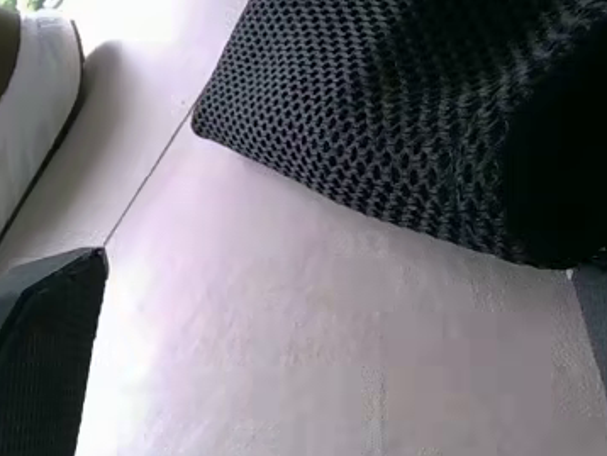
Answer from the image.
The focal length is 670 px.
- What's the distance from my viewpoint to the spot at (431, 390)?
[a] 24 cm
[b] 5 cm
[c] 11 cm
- [c]
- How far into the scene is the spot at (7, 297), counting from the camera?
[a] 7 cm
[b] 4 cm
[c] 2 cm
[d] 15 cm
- [a]
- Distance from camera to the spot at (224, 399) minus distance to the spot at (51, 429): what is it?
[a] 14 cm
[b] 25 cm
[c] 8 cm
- [c]
